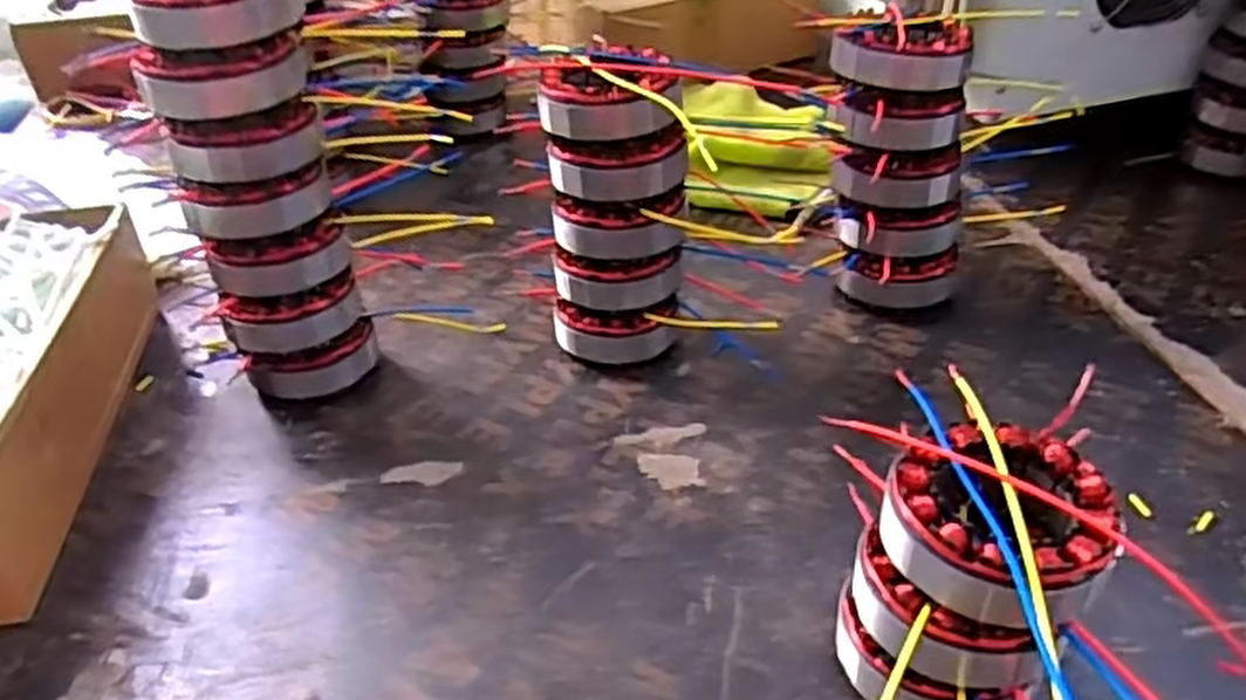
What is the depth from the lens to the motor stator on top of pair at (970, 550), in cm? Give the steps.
Opposite edges: (877, 526), (1121, 526)
Real size across the view ~ 9.8 cm
Size in the image = 1121 - 877 = 244 px
Focal length ~ 930 px
Depth = focal length * real size / size in the image = 930 * 9.8 / 244 = 37.4 cm
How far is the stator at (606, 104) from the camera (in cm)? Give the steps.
Opposite edges: (538, 110), (680, 81)
Real size across the view ~ 8.8 cm
Size in the image = sqrt((680 - 538)**2 + (110 - 81)**2) = 145 px
Depth = focal length * real size / size in the image = 930 * 8.8 / 145 = 56.4 cm
